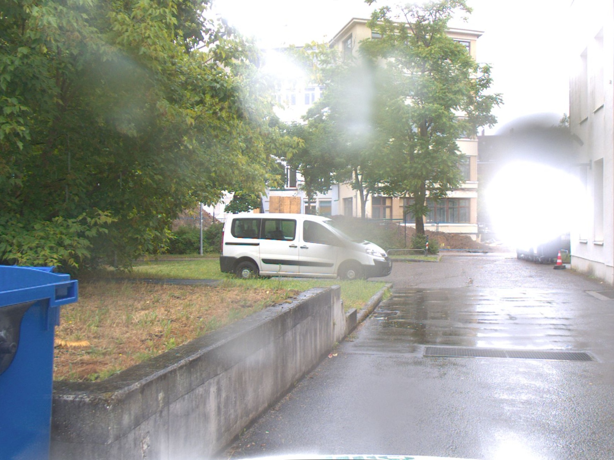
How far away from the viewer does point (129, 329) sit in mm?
4634

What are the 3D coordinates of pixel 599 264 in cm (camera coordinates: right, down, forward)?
(837, 94, 1740)

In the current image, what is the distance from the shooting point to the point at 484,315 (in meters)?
11.2

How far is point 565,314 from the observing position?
11.0 m

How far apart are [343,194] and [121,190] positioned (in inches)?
2254

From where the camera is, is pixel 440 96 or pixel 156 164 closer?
pixel 156 164

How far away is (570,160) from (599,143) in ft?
4.30

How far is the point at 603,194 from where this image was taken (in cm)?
1767

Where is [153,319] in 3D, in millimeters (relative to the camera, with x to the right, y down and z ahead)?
(-1255, 697, 5140)

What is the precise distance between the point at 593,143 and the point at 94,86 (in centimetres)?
1545

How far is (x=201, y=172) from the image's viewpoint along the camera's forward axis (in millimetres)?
8719

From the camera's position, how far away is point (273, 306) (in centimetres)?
608

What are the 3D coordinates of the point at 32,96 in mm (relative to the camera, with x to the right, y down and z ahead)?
(-2480, -1156, 5702)

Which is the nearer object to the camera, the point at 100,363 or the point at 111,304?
the point at 100,363

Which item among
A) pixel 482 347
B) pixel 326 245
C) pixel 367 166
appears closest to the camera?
pixel 482 347

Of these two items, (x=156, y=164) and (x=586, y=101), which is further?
(x=586, y=101)

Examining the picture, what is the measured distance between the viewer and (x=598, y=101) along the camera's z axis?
17756 millimetres

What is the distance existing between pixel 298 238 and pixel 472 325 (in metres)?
7.62

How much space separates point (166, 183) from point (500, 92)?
2876cm

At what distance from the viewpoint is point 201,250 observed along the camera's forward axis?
3261 cm

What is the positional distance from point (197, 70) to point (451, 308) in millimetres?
6660

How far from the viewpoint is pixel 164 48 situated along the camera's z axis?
18.8 ft

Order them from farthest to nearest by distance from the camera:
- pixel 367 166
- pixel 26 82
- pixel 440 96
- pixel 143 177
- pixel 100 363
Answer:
pixel 367 166
pixel 440 96
pixel 143 177
pixel 26 82
pixel 100 363
